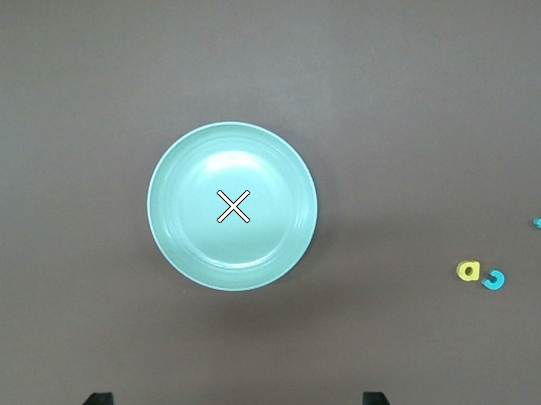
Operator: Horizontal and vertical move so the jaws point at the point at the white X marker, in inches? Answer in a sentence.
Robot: To point right at the point at the white X marker, I need to shift 1.2 inches to the left and 2.9 inches up.
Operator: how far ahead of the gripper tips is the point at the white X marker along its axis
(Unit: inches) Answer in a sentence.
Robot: For the fingertips to be even with the point at the white X marker, the arm must advance 13.8 inches.
